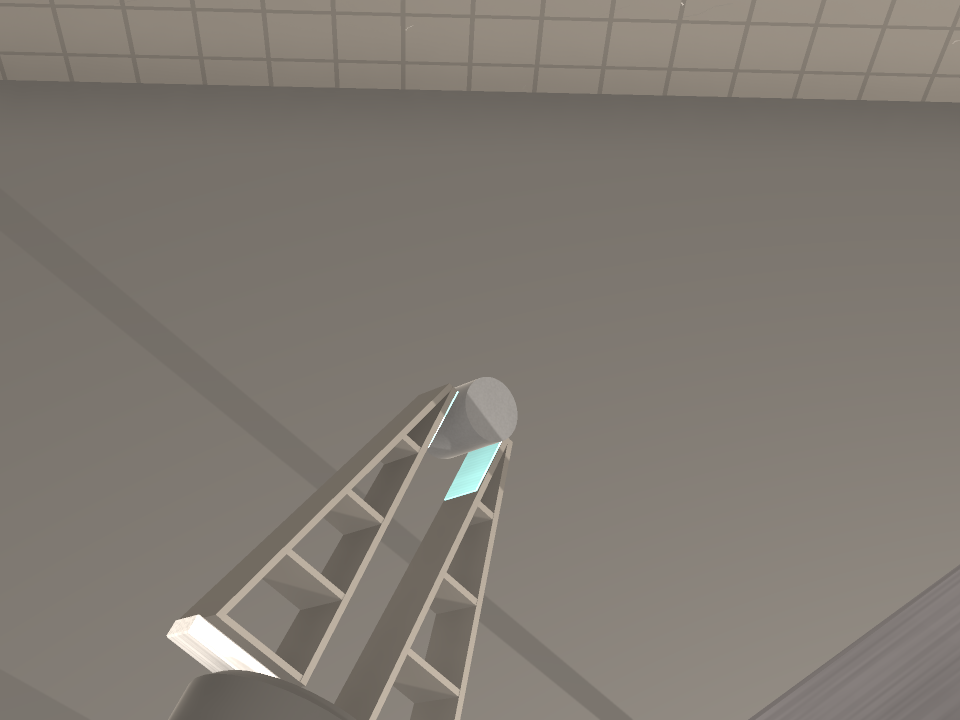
Which lies at the greater depth: the point at [557, 322] or the cylinder located at [476, 419]? Reply in plain English. -> When the point at [557, 322] and the cylinder located at [476, 419] are compared by camera distance, the farther is the point at [557, 322].
Which lies at the greater depth: the point at [296, 287] or the point at [312, 641]? Reply in plain English. -> When the point at [296, 287] and the point at [312, 641] are compared by camera distance, the farther is the point at [296, 287].
Which lies at the greater depth: the point at [592, 345] or the point at [406, 423]? Reply in plain English. -> When the point at [592, 345] and the point at [406, 423] are compared by camera distance, the farther is the point at [592, 345].
Which lies at the greater depth: the point at [761, 567] or the point at [296, 513]? Reply in plain English. -> When the point at [761, 567] and the point at [296, 513] are compared by camera distance, the farther is the point at [761, 567].
